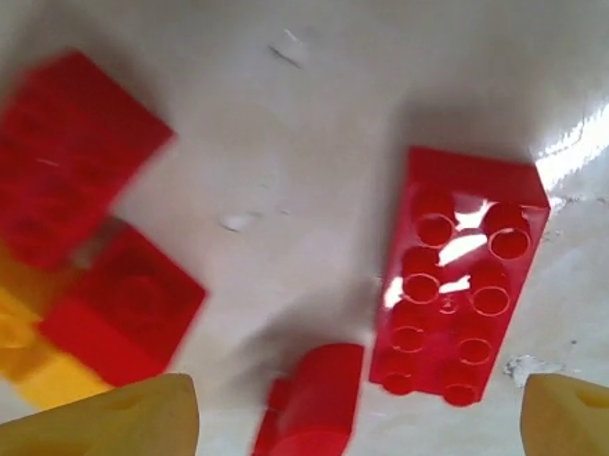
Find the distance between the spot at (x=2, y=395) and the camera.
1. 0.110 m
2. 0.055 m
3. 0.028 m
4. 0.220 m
4
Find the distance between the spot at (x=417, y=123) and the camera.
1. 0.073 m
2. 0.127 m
2
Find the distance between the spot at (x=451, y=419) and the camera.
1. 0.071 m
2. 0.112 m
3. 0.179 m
3
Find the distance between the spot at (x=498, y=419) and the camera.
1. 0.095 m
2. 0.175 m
2
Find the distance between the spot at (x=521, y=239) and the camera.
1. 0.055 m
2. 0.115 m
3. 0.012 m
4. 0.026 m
2
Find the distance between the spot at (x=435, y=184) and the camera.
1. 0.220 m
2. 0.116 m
2
